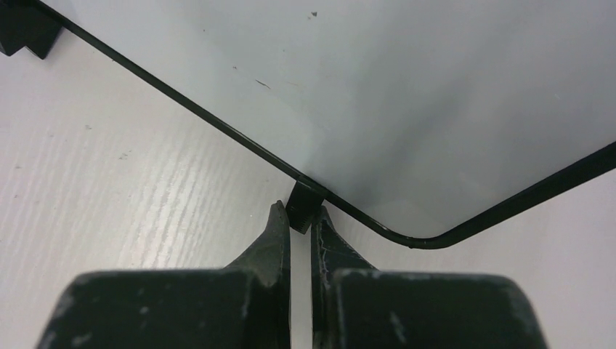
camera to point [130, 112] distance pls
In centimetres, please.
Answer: That's 15.7 centimetres.
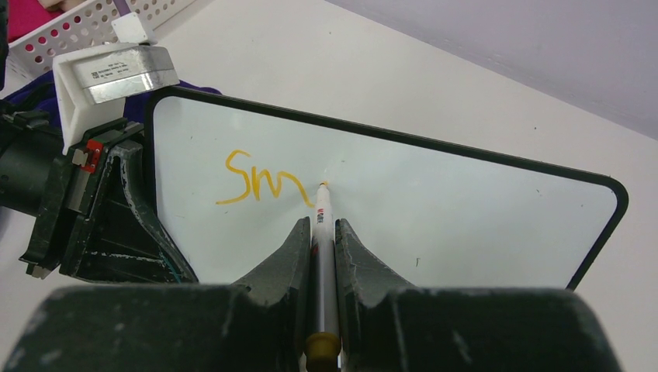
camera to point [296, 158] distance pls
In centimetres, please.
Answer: That's 21.1 centimetres.
